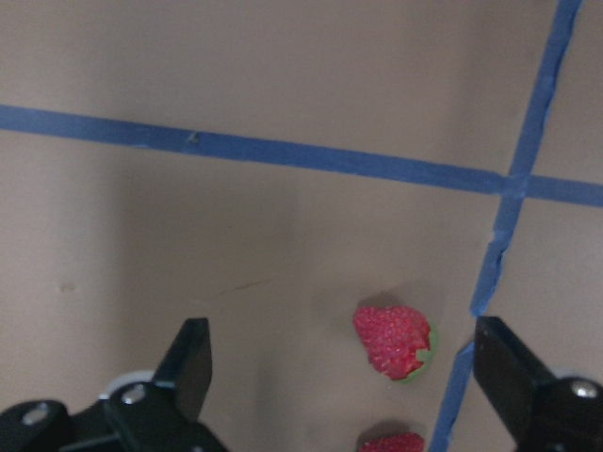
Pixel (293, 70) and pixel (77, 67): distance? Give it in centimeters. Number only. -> 8.4
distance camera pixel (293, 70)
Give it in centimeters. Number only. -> 17.4
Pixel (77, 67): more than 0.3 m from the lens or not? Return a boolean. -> false
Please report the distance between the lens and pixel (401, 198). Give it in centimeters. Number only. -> 18.9
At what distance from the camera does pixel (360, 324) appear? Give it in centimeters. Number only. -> 19.4
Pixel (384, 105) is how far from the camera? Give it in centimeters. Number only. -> 17.8
